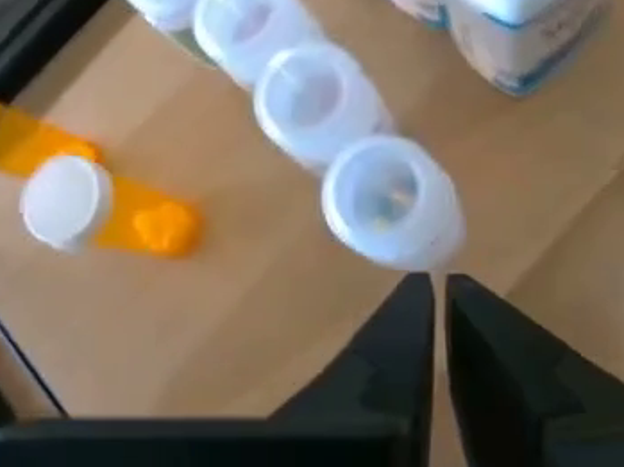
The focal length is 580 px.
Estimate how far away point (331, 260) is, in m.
0.210
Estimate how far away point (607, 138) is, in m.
0.196
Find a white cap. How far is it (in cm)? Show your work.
Location: (390, 203)
Opposite edges: (362, 255), (428, 155)
Size in pixels = √((428 - 362)² + (255 - 155)²) = 120 px
True size ≈ 3.2 cm
Depth = focal length × true size / size in pixels = 580 × 3.2 / 120 = 15.5 cm
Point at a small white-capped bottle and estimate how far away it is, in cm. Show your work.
Location: (319, 104)
Opposite edges: (265, 132), (363, 75)
Size in pixels = √((363 - 265)² + (132 - 75)²) = 113 px
True size ≈ 3.1 cm
Depth = focal length × true size / size in pixels = 580 × 3.1 / 113 = 15.9 cm
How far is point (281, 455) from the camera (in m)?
0.035
